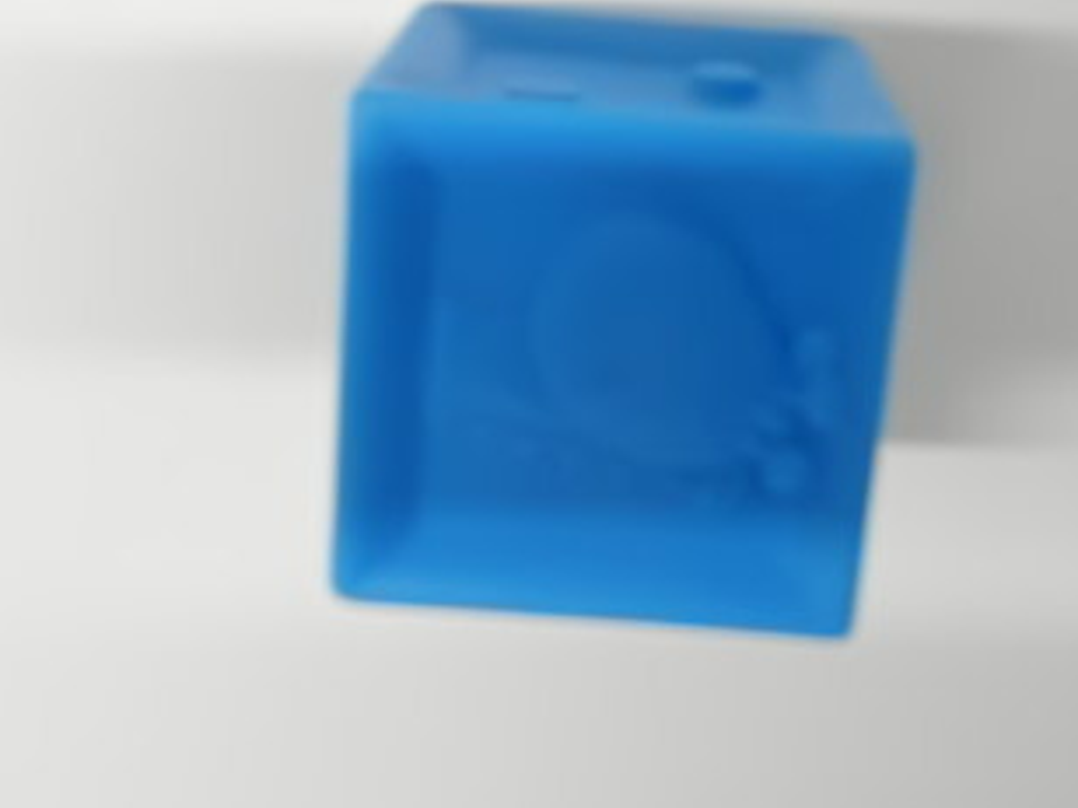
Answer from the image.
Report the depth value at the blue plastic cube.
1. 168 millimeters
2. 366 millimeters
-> 1. 168 millimeters
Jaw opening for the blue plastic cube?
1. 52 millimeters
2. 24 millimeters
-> 1. 52 millimeters
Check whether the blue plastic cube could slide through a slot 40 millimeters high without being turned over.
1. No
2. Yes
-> 1. No
